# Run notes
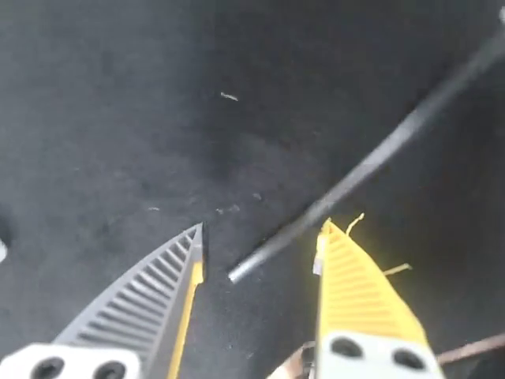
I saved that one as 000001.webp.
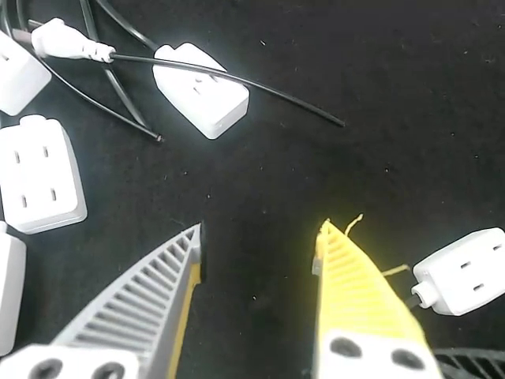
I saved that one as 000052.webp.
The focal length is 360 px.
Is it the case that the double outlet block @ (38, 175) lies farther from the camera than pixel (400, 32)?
No

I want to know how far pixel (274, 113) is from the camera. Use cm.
20.8

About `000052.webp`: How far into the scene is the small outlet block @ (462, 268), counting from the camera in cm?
17.6

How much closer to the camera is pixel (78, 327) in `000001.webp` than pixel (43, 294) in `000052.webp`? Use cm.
8.3

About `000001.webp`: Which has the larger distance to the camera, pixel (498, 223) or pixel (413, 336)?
pixel (498, 223)

